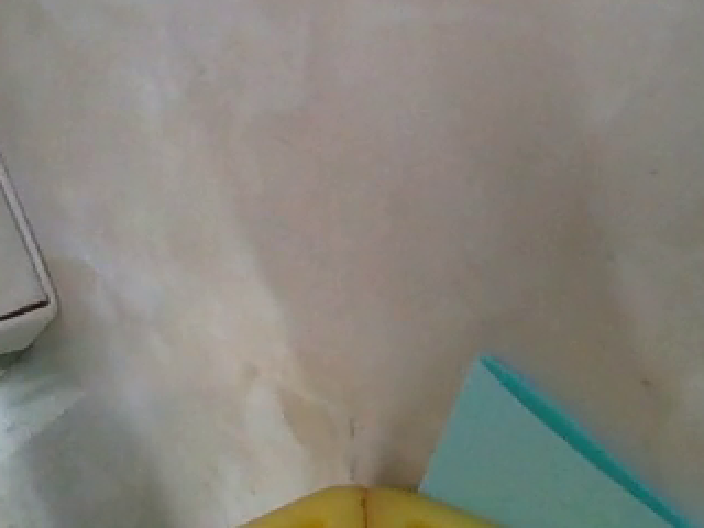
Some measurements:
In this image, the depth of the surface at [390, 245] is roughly 8.4 centimeters.
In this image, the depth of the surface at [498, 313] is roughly 7.7 centimeters.
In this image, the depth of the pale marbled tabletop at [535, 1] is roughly 6.5 centimeters.
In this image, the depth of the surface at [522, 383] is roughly 7.7 centimeters.
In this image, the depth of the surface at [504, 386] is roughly 7.7 centimeters.
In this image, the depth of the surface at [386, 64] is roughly 7.9 centimeters.
